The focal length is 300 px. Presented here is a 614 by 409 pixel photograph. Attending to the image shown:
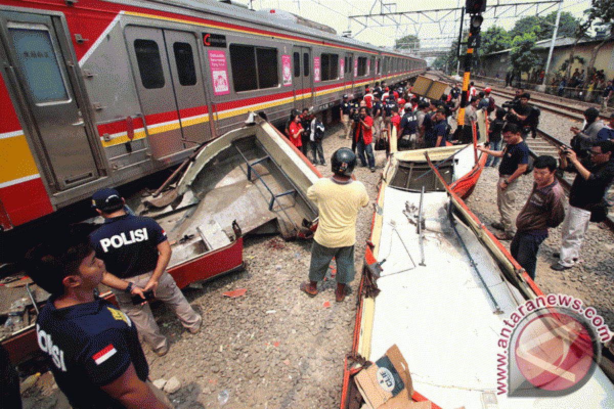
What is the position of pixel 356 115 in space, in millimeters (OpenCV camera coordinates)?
(1260, -2278, 7746)

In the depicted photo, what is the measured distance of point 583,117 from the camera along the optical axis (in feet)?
45.0

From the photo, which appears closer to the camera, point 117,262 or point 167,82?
point 117,262

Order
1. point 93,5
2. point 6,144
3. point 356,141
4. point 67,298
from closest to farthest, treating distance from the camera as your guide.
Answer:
point 67,298 < point 6,144 < point 93,5 < point 356,141

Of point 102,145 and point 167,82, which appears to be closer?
point 102,145

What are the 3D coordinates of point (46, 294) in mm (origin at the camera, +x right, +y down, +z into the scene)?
(-2648, 912, 3084)

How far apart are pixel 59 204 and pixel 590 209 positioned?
21.5ft

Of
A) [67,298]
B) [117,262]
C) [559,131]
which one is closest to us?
[67,298]

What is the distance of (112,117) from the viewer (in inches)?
159

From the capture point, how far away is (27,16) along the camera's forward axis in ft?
10.3

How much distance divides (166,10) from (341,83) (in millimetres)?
9563

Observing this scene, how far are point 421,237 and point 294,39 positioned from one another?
689cm

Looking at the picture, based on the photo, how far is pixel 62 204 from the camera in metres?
3.59

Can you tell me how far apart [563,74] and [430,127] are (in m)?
29.0

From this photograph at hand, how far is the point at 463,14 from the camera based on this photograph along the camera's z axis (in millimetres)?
7102

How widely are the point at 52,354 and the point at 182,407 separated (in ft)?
5.57

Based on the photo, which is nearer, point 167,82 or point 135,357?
point 135,357

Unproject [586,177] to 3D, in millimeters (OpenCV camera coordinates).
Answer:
(3356, -323, 3650)

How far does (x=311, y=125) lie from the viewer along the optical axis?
26.3 feet

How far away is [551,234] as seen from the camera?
525 cm

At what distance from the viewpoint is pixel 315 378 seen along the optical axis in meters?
2.85

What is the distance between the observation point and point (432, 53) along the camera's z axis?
7250 centimetres

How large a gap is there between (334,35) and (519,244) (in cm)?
1150
